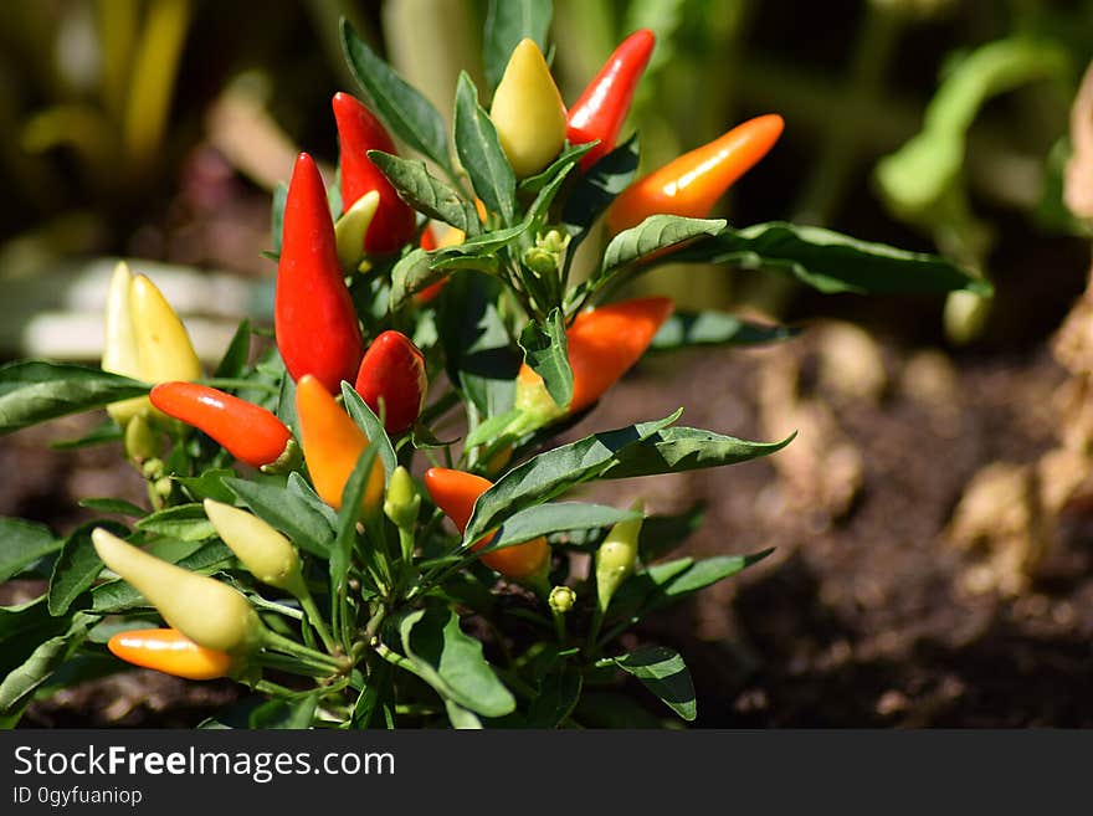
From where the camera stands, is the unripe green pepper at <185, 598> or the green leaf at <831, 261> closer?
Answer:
In the comparison between the unripe green pepper at <185, 598> and the green leaf at <831, 261>, the closer to the camera is the unripe green pepper.
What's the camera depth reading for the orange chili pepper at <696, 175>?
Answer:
From the viewpoint of this photo, the orange chili pepper at <696, 175> is 33.0cm away.
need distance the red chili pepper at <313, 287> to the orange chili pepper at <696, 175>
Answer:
A straight line from the red chili pepper at <313, 287> to the orange chili pepper at <696, 175> would be 7.1cm long.
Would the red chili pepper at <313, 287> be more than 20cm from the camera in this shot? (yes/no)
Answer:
yes
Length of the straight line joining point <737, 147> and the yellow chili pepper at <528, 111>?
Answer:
A straight line from point <737, 147> to the yellow chili pepper at <528, 111> would be 3.9cm long.
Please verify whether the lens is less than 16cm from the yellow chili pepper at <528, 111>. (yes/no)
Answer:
no
